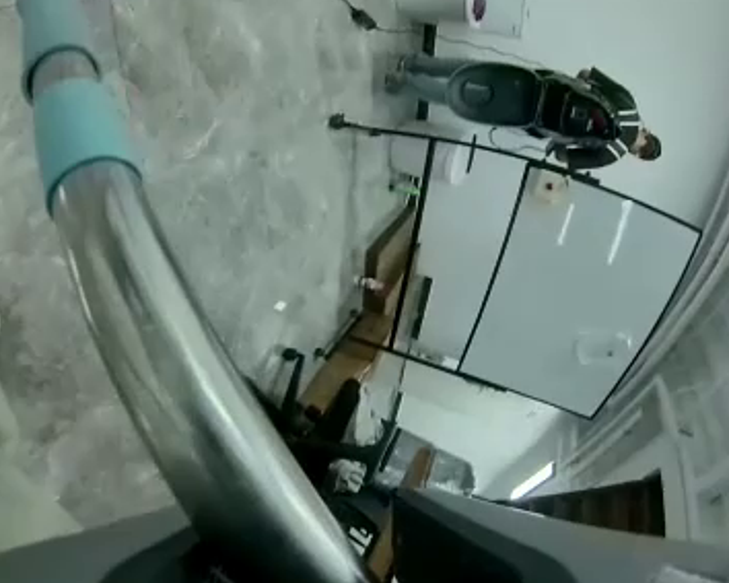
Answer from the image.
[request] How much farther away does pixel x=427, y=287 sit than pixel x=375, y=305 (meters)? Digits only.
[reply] 0.55
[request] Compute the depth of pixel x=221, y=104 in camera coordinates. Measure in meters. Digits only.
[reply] 0.74
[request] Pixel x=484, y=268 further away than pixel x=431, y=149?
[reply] Yes.
